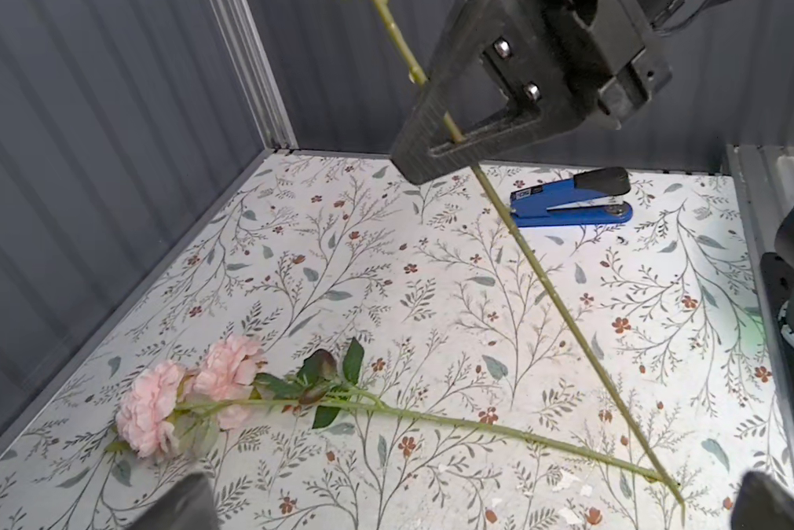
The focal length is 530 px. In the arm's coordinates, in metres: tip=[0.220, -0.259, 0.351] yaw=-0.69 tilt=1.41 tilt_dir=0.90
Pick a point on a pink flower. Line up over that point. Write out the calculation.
Pink flower: pixel (144, 426)
Where the gripper would land: below the image
Gap right in the image ≈ -0.307 m
Gap up in the image ≈ 0.199 m
Image right, in the arm's axes = (cos(yaw), sin(yaw)) = (cos(-0.69), sin(-0.69)) = (0.771, -0.637)
Image up, in the arm's axes = (-sin(yaw), cos(yaw)) = (0.637, 0.771)
Move = gap right * image right + gap up * image up = -0.307 * (0.771, -0.637) + 0.199 * (0.637, 0.771) = (-0.110, 0.349) m
New position = tip + move = (0.220, -0.259) + (-0.110, 0.349) = (0.110, 0.090) m
Length of the move = sqrt((-0.110)^2 + 0.349^2) = 0.366 m
Lined up to begin with (within 0.02 m)? 0.366 >= 0.02, so no
